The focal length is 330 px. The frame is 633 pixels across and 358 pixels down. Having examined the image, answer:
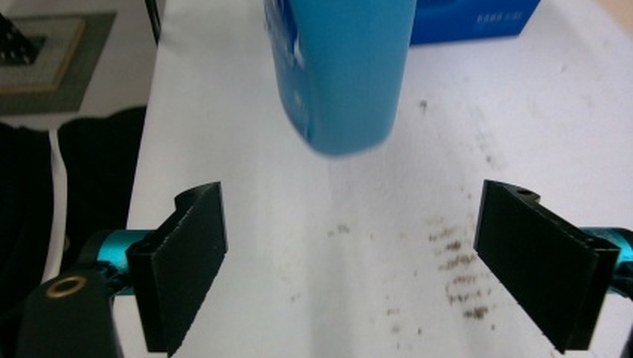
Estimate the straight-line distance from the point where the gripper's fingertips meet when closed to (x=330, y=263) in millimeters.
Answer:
128

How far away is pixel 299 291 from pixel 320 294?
1.4 centimetres

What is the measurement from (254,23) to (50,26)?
1.668 metres

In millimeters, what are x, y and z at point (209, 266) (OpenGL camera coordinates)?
(-30, -25, -91)

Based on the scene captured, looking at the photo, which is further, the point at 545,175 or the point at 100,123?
the point at 100,123

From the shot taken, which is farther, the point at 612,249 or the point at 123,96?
the point at 123,96

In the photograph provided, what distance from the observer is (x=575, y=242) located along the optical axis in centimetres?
6.7

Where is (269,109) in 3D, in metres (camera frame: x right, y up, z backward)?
(-0.043, 0.064, -0.303)

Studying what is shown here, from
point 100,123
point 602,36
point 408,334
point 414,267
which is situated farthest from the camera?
point 100,123

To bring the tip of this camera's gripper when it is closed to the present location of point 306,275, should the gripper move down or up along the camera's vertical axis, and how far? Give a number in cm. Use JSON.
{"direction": "down", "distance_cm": 6.1}

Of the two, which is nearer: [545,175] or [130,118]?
[545,175]

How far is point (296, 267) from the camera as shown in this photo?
227 millimetres

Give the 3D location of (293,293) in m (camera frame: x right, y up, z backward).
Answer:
(-0.015, -0.077, -0.218)

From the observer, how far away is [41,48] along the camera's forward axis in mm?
1385

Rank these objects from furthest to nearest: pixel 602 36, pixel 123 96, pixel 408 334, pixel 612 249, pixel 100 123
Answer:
pixel 123 96
pixel 100 123
pixel 602 36
pixel 408 334
pixel 612 249

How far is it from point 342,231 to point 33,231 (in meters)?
0.299

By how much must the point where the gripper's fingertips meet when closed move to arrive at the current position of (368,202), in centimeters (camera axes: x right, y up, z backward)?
(3.1, -1.2, -13.9)

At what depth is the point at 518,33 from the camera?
0.341 meters

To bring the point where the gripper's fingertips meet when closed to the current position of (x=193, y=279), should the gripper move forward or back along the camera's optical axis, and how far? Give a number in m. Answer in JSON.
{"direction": "back", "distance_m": 0.032}

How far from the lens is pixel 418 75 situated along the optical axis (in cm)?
32.1

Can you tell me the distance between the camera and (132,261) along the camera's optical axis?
0.064 m

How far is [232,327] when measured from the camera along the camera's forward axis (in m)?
0.208

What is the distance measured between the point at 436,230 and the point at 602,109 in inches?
8.17

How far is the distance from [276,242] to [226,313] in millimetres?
58

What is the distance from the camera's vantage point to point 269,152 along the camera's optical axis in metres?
0.278

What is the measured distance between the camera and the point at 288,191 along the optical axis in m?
0.258

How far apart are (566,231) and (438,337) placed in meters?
0.161
